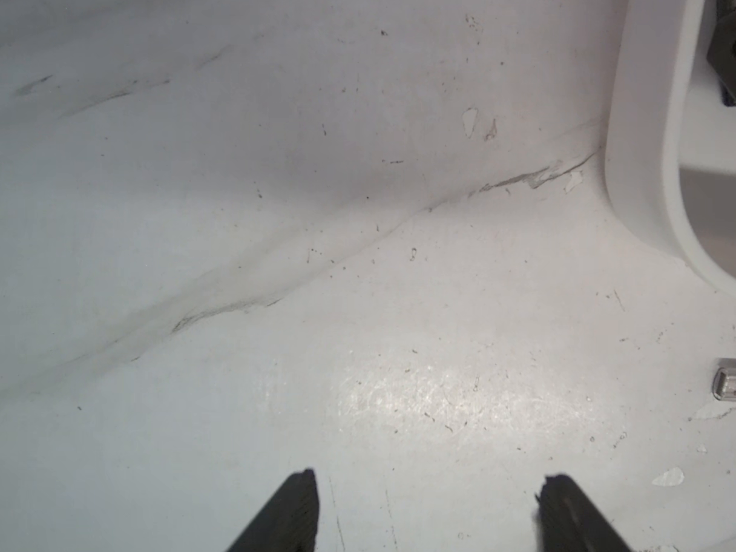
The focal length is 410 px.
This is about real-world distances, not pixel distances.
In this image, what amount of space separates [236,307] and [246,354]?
22 mm

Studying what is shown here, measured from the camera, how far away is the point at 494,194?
7.17 inches

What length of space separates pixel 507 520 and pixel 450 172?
0.176 meters

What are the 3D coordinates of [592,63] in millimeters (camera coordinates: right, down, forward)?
(101, -90, 167)

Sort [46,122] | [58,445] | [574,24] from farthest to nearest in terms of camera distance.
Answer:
[58,445]
[46,122]
[574,24]

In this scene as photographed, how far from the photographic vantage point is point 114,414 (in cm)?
21.9

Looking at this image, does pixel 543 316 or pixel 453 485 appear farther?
pixel 453 485

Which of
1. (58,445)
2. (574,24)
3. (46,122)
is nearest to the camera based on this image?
(574,24)

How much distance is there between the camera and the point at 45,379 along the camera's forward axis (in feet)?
0.716

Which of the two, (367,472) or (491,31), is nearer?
(491,31)

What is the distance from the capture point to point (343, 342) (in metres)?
0.202

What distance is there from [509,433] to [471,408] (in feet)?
0.081

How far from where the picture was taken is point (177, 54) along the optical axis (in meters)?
0.184

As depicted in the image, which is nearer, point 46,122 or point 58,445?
point 46,122

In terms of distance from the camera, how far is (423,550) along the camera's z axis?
0.222 metres

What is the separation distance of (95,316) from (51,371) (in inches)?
1.33

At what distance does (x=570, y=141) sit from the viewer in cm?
17.4

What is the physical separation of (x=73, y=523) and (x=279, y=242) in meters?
0.171

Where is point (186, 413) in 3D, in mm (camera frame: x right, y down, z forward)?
(-85, 62, 216)

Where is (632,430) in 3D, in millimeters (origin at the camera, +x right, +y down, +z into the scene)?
(141, 77, 199)

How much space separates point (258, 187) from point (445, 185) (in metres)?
0.083

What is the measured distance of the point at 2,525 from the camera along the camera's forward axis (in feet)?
0.774

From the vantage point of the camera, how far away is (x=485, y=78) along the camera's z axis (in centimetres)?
17.3
